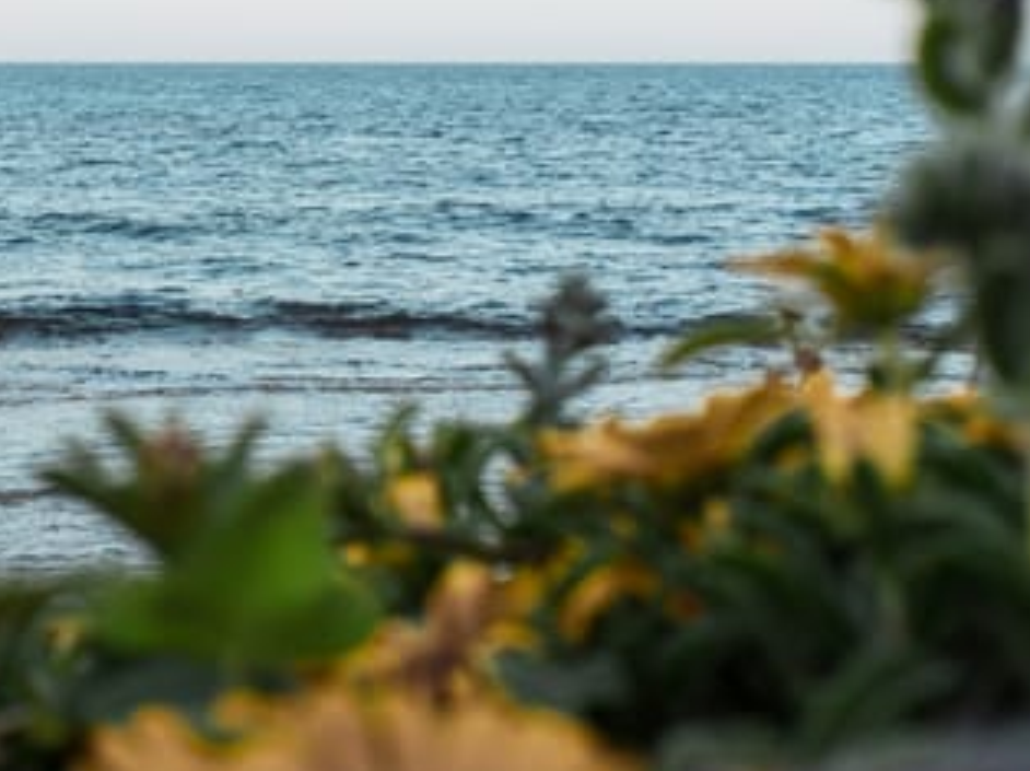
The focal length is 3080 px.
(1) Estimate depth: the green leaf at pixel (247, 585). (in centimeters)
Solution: Seen from the camera, the green leaf at pixel (247, 585) lies at a depth of 49.7 cm.
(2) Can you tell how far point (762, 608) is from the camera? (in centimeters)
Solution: From the lens, point (762, 608) is about 54.9 cm away.
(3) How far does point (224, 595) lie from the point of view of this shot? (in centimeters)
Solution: Measured from the camera, point (224, 595) is 49.9 cm away.
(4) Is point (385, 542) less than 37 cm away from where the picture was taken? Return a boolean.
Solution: false
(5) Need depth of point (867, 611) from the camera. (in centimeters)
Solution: Measured from the camera, point (867, 611) is 54.3 cm away.
